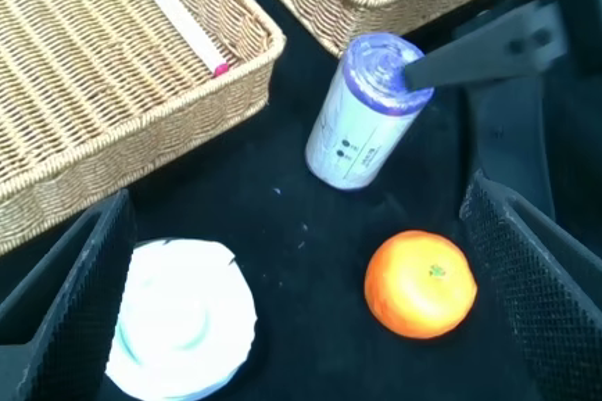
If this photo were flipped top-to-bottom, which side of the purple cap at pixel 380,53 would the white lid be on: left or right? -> left
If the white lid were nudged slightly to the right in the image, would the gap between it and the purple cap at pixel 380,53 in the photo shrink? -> yes
